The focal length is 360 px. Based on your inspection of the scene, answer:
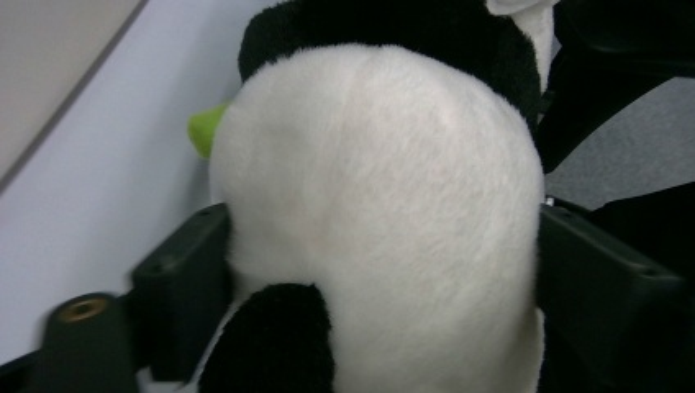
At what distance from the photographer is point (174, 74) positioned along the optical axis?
22.3 cm

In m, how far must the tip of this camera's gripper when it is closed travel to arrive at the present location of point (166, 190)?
0.133

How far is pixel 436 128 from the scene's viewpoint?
80 mm

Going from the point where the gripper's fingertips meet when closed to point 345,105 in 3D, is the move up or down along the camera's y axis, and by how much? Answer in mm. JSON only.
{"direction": "up", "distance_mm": 28}

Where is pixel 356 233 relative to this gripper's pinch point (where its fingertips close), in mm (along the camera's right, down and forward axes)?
(-8, 1, -35)

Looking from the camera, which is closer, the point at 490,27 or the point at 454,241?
the point at 454,241

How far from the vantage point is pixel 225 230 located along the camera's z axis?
8.9 cm

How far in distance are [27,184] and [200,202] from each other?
8.3cm

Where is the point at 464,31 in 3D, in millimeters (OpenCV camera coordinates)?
(41, -57, 123)

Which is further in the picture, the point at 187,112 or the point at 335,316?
the point at 187,112

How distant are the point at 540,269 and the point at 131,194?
190 mm

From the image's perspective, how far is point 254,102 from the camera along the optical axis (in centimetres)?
9.2

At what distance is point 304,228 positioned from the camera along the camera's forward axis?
8.3 cm

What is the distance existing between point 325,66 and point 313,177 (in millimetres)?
28

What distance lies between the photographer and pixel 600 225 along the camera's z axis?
358mm

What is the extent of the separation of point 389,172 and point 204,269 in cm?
4.6

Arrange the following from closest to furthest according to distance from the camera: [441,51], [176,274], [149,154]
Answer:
[176,274]
[441,51]
[149,154]

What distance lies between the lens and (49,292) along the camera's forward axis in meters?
0.160

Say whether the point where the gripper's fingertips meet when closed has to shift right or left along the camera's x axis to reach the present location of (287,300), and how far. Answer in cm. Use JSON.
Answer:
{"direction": "left", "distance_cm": 2.3}

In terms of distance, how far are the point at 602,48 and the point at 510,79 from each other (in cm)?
24.9

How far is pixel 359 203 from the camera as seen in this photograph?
0.257ft

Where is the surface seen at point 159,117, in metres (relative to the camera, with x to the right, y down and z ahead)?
(-0.111, -0.047, 0.209)

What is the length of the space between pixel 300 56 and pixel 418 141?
0.130 feet

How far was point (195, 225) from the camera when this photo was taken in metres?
0.084

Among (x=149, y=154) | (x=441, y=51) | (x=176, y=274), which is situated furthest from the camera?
(x=149, y=154)

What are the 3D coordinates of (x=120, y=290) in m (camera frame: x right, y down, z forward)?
(-0.107, 0.044, 0.166)

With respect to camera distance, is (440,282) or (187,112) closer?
(440,282)
